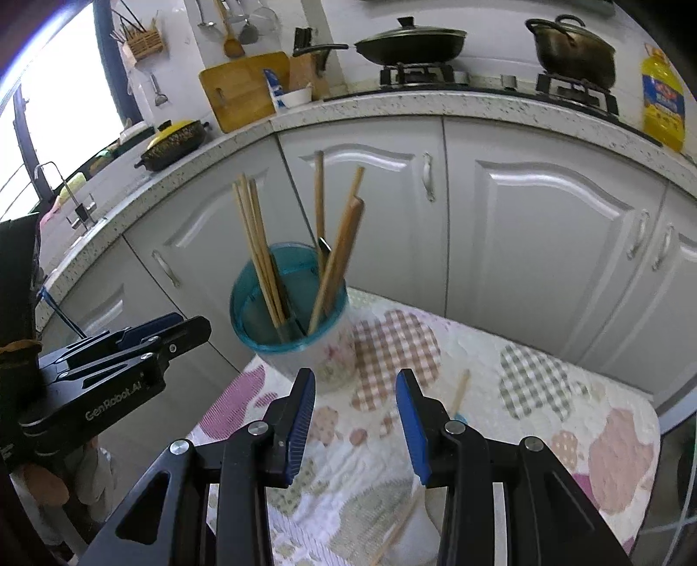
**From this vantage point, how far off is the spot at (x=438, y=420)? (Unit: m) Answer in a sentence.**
The spot at (x=438, y=420) is at a depth of 0.085m.

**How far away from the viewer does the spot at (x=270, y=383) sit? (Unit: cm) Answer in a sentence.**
The camera sees the spot at (x=270, y=383) at a depth of 33.9cm.

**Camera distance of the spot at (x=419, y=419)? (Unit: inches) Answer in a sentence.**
From where the picture was taken, the spot at (x=419, y=419) is about 3.4in away.

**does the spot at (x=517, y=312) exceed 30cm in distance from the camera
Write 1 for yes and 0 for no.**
1

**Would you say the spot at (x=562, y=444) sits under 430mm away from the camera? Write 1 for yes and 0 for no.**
1

